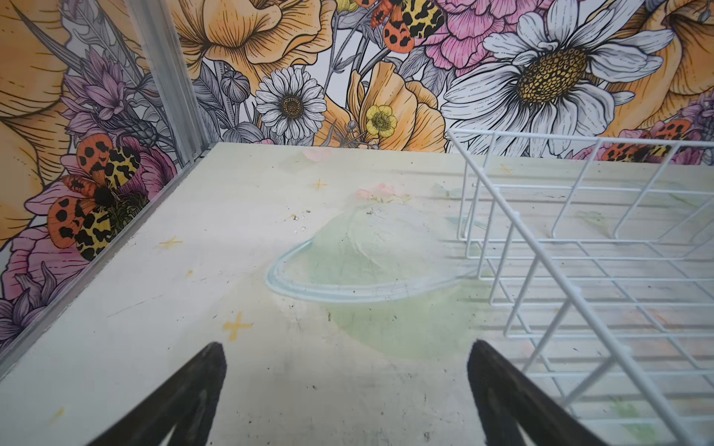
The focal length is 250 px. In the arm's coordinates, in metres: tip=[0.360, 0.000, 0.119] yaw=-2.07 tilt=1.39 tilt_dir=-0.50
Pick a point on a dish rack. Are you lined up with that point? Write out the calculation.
Dish rack: pixel (591, 287)
Where the gripper would land if lowered vertically: (339, 445)
Error right in the image: about 0.258 m
Error up in the image: about 0.118 m
Image right, in the arm's axes = (cos(yaw), sin(yaw)) = (cos(-2.07), sin(-2.07)) = (-0.479, -0.878)
Image up, in the arm's axes = (-sin(yaw), cos(yaw)) = (0.878, -0.479)
Move = error right * image right + error up * image up = 0.258 * (-0.479, -0.878) + 0.118 * (0.878, -0.479) = (-0.020, -0.283) m
Target = tip + move = (0.360, 0.000) + (-0.020, -0.283) = (0.340, -0.283) m
Distance to move = sqrt((-0.020)^2 + (-0.283)^2) = 0.284 m
Lined up (within 0.02 m)? 0.284 >= 0.02, so no
